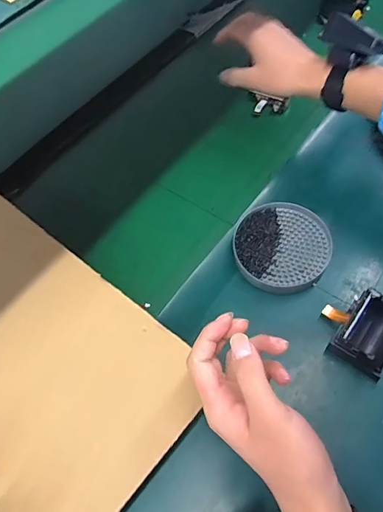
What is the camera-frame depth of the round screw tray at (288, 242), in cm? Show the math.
Edges: (232, 247), (332, 247)
Actual size across the line of sight ≈ 12.3 cm
Size in pixels = 332 - 232 = 100 px
Focal length ≈ 420 px
Distance from the camera = focal length * actual size / size in pixels = 420 * 12.3 / 100 = 51.7 cm
